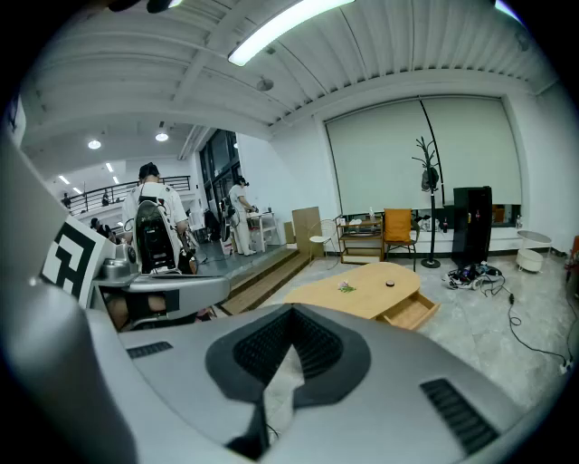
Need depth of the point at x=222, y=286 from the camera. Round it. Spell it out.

thirteen centimetres

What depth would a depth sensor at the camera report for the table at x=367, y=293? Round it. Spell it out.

seventy-six centimetres

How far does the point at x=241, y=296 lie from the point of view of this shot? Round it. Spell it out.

one hundred fifty-eight centimetres

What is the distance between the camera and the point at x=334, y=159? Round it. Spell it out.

two hundred twenty-three centimetres

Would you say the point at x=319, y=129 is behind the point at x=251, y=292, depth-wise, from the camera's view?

yes

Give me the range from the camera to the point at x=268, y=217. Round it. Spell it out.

three hundred nineteen centimetres

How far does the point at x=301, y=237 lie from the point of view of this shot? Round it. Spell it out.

two hundred eighty centimetres

